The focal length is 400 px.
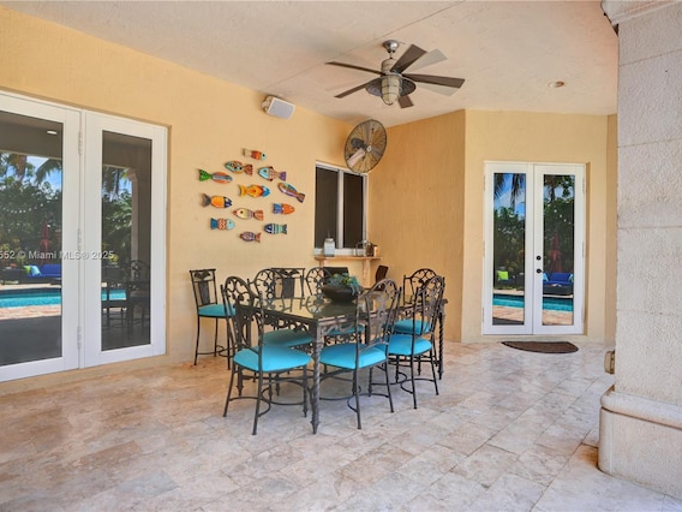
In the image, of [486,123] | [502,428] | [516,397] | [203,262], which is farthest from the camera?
[486,123]

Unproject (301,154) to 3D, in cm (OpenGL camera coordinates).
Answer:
(-50, 130, -514)

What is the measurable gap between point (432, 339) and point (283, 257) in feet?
7.29

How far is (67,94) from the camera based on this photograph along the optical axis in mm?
3337

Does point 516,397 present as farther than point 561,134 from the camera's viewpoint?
No

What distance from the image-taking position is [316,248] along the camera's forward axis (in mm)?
5523

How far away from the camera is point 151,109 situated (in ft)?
12.5

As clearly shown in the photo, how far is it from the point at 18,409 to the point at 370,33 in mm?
3837

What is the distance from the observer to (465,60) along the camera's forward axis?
3745 mm

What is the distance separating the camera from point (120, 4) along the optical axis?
9.69 feet

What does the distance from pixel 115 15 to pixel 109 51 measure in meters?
0.53

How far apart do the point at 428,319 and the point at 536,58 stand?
259 centimetres

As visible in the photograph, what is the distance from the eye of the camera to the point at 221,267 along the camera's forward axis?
4363mm

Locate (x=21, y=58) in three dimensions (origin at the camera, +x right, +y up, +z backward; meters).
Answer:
(-2.45, 1.51, -3.10)

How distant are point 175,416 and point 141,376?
3.44 ft

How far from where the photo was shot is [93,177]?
354cm

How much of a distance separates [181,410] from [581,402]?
117 inches

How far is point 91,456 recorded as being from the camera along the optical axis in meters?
2.21

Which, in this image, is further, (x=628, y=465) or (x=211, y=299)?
(x=211, y=299)

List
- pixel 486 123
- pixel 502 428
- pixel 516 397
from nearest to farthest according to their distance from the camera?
pixel 502 428
pixel 516 397
pixel 486 123

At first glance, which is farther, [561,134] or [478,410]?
[561,134]

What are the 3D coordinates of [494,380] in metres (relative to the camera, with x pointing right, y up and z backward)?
(1.36, -1.11, -3.57)

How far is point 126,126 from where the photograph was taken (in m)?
3.74
